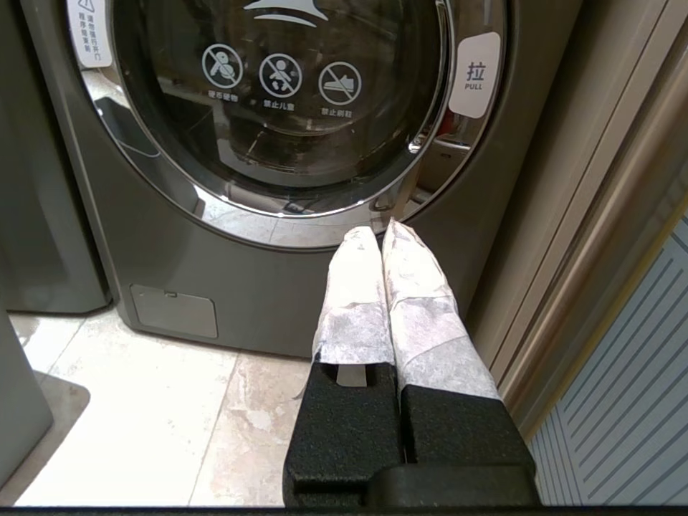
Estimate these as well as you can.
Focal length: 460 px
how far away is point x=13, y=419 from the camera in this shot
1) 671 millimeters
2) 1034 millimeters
1
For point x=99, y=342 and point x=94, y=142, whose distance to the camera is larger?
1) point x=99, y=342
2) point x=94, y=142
1
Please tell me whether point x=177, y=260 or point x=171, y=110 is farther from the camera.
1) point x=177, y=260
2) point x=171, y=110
1
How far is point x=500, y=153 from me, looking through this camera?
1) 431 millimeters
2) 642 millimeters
2
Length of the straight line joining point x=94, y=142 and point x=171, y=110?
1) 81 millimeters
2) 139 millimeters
2
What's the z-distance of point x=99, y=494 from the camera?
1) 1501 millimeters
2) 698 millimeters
2
